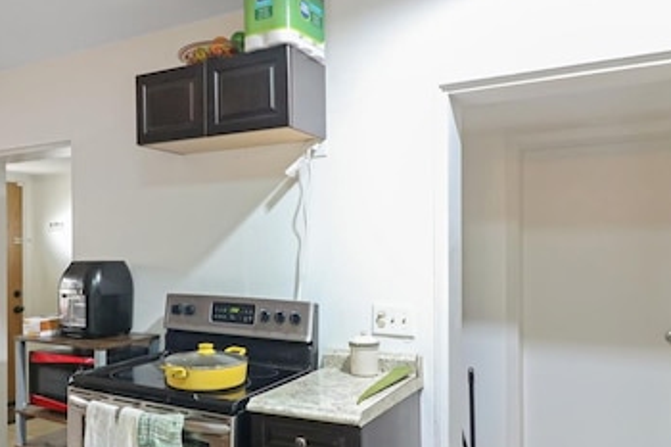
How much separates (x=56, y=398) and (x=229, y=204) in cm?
119

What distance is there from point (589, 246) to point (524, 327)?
569 millimetres

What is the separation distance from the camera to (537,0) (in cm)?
209

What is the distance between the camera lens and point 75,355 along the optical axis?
247 centimetres

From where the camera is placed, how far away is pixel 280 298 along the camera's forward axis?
8.12 ft

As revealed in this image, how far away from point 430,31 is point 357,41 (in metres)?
0.29

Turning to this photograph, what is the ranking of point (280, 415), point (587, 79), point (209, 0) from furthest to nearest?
1. point (209, 0)
2. point (587, 79)
3. point (280, 415)

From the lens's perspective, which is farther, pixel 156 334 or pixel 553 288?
pixel 553 288

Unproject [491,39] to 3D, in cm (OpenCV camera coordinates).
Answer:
(53, -63, 214)

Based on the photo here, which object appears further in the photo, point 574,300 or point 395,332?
point 574,300

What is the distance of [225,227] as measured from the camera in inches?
103

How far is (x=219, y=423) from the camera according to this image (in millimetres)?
1738

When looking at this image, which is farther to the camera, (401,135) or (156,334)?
(156,334)

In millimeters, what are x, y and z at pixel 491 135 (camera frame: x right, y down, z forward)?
(871, -492, 3474)

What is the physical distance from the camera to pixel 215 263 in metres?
2.64

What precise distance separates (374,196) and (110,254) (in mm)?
1486

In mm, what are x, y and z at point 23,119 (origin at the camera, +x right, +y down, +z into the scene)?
(-1793, -594, 3195)

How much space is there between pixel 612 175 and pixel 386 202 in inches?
65.2

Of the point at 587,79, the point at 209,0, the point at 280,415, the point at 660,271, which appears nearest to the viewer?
the point at 280,415

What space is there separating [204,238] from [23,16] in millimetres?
1298

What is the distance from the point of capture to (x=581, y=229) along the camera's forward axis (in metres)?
3.38

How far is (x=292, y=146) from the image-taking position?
8.12 feet

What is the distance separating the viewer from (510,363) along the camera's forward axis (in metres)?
3.41
